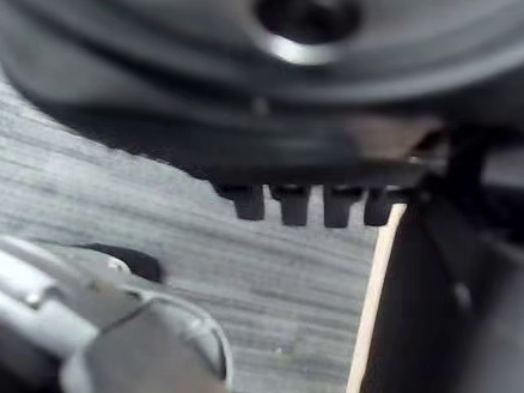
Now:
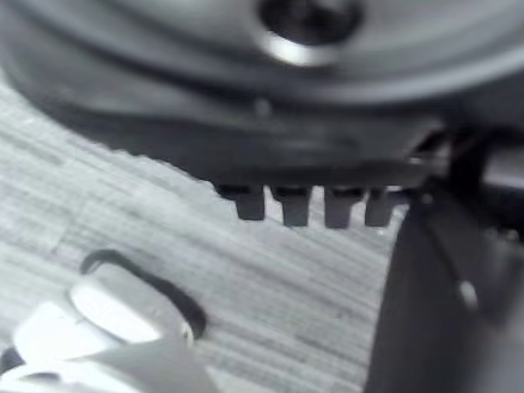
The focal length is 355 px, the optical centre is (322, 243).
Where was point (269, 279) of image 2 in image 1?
[212, 238]
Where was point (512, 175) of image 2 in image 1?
moved
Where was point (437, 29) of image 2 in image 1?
moved
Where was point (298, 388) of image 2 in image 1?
[261, 339]
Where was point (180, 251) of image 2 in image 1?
[108, 222]
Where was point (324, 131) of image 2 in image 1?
on the gripper
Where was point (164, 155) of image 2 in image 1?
on the gripper
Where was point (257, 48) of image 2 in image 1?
moved
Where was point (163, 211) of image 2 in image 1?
[80, 183]
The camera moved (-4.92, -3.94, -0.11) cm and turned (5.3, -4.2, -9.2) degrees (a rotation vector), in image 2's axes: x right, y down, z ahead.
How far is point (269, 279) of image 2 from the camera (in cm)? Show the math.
Same point in image 1: (212, 238)
Lens distortion: small
Without the rotation = (212, 238) rotated by (-5.3, 4.2, 9.2) degrees = (239, 255)
Shift in x = 239 − 269 = -30 px
Pixels from centre = 239 − 322 = -83 px
Depth = (focal length × move right − pixels from centre × move ahead) ÷ shift = (355 × (-4.92) − (-83) × (-0.11)) ÷ (-30) = (-1746.6 − 9.13) ÷ (-30) = -1755.73 ÷ (-30) = 58.5 cm
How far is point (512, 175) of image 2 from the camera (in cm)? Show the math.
Same point in image 1: it moved, so can't triangulate
Estimated depth ≈ 5.7 cm
